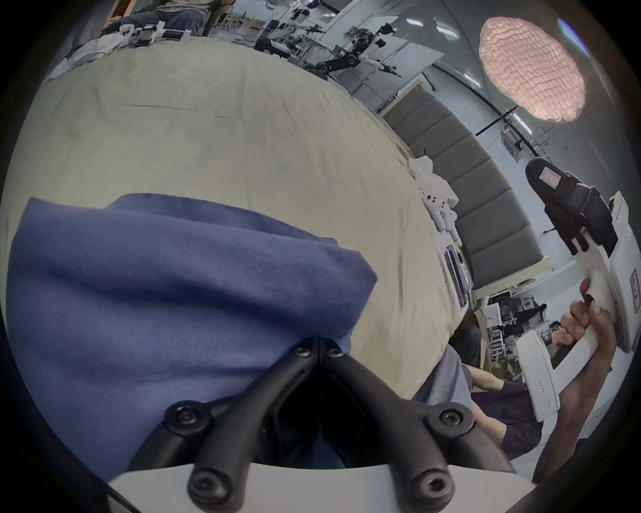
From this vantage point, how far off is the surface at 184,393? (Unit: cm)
Maybe 6.7 centimetres.
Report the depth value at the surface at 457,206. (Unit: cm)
It's about 68.7 centimetres away.
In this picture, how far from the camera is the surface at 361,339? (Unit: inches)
Looks like 6.3 inches.
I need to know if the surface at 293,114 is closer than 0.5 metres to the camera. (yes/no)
Yes
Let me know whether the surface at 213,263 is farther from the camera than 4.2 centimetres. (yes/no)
Yes
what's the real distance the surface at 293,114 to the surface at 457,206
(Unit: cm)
Roughly 78.1 centimetres.
